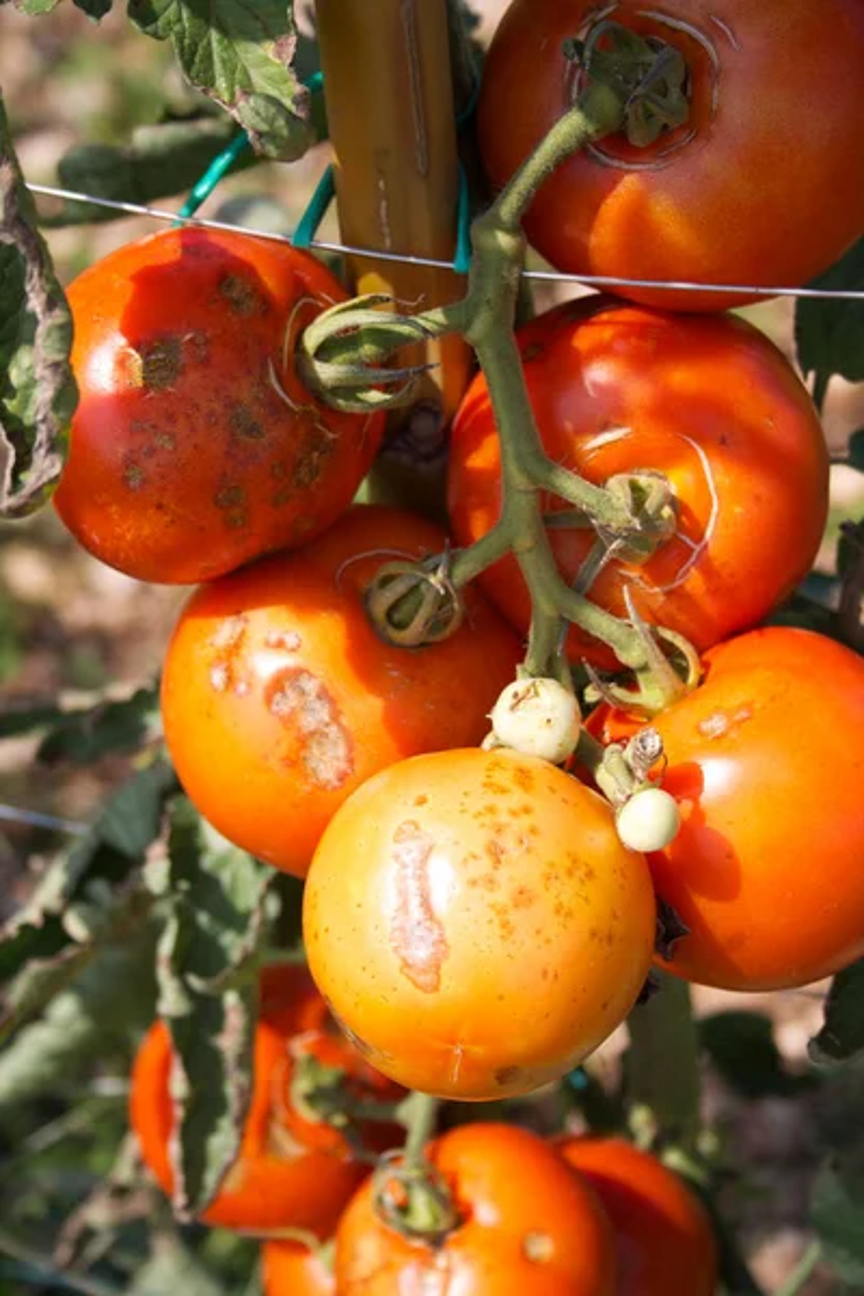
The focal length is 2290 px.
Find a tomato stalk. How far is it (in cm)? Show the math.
Pixel: (493, 342)
Edges: (538, 672), (603, 24)
Size in the image = √((603 - 538)² + (672 - 24)²) = 651 px
Physical size ≈ 11.8 cm
Depth = focal length · physical size / size in the image = 2290 · 11.8 / 651 = 41.5 cm
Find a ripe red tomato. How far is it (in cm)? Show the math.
Pixel: (675, 433)
Edges: (480, 376), (817, 545)
Size in the image = √((817 - 480)² + (545 - 376)²) = 377 px
Physical size ≈ 7.1 cm
Depth = focal length · physical size / size in the image = 2290 · 7.1 / 377 = 43.1 cm
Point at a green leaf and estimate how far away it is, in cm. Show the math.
Pixel: (210, 996)
Edges: (189, 802), (197, 1212)
Size in the image = √((197 - 189)² + (1212 - 802)²) = 410 px
Physical size ≈ 9.2 cm
Depth = focal length · physical size / size in the image = 2290 · 9.2 / 410 = 51.4 cm
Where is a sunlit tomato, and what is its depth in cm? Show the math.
Pixel: (318, 687)
Edges: (184, 783), (478, 592)
Size in the image = √((478 - 184)² + (783 - 592)²) = 351 px
Physical size ≈ 6.8 cm
Depth = focal length · physical size / size in the image = 2290 · 6.8 / 351 = 44.4 cm
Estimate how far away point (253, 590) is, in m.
0.452
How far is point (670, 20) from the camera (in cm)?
41.3
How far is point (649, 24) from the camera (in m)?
0.422
